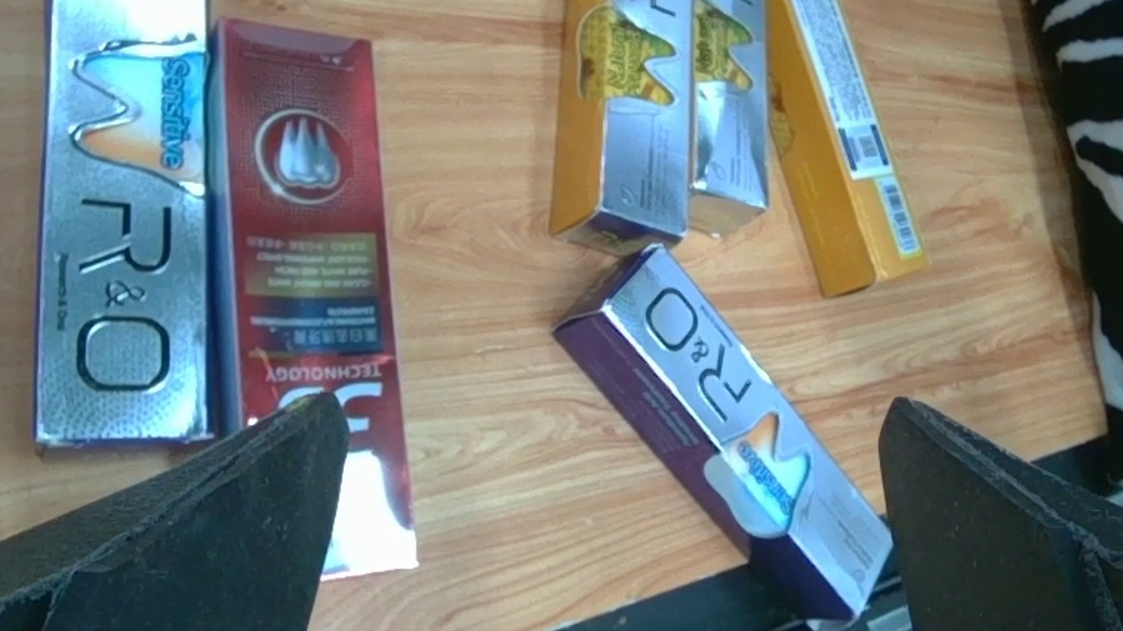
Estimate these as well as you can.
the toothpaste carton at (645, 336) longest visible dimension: 7.5 inches.
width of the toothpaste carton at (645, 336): 2.3 inches.
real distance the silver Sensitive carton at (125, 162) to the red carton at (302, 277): 2.6 inches.
